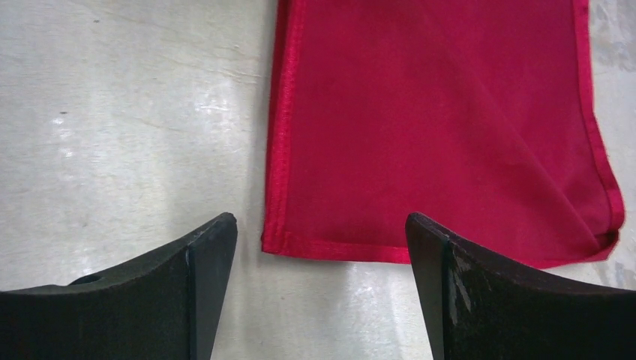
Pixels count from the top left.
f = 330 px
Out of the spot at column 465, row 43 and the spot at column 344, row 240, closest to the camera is the spot at column 344, row 240.
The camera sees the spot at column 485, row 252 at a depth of 4 inches.
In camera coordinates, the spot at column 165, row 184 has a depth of 6 inches.
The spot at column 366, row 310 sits 7 inches from the camera.
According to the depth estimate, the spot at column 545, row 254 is 8 inches from the camera.
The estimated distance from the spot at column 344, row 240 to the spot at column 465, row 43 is 6 inches.
